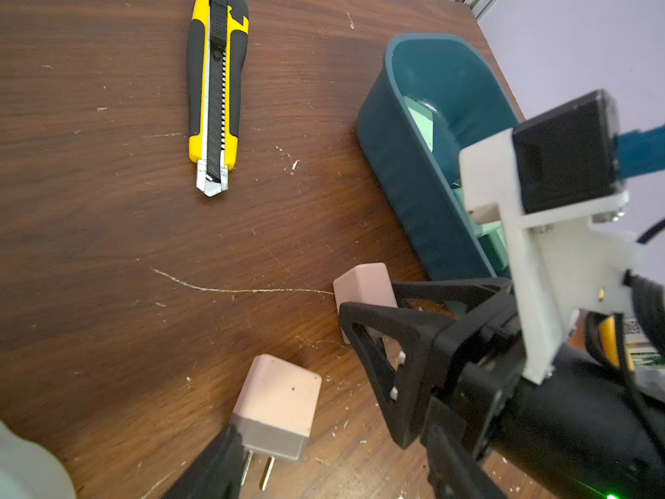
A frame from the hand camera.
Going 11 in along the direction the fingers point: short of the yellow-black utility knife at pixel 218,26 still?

no

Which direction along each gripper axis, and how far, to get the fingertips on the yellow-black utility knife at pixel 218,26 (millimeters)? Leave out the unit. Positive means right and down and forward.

[-81, -144, 192]

